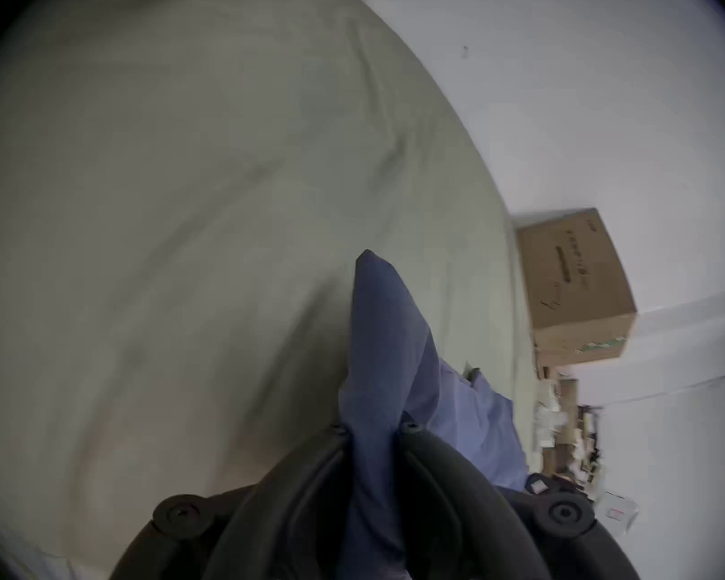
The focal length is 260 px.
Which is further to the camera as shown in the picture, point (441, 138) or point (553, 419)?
point (553, 419)

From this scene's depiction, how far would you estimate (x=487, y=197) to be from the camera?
73.9cm

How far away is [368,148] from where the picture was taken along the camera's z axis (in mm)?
253

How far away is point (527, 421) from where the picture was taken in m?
0.64

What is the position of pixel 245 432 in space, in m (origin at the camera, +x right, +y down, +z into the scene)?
(-0.060, 0.071, 0.108)

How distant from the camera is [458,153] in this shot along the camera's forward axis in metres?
0.59

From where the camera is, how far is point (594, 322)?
0.74 m

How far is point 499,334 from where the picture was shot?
1.571ft

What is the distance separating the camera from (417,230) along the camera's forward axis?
0.946 ft

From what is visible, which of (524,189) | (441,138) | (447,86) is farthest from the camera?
(524,189)

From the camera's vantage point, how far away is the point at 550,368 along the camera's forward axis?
1242 mm

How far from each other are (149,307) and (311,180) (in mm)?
139

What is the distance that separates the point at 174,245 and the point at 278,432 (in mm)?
111

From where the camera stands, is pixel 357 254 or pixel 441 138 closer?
pixel 357 254

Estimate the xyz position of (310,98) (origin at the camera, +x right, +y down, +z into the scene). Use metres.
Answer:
(-0.051, -0.184, 0.201)

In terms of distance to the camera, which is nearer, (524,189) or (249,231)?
(249,231)

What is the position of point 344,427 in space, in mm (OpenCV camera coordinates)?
(-7, 53, 90)

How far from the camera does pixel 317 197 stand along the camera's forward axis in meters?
0.18

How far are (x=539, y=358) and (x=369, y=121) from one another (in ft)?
4.38

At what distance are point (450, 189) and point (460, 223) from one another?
6.8cm

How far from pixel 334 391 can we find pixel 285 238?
0.10 meters

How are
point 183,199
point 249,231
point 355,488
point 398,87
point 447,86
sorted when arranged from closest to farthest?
point 355,488
point 183,199
point 249,231
point 398,87
point 447,86

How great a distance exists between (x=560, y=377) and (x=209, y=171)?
85.05 inches
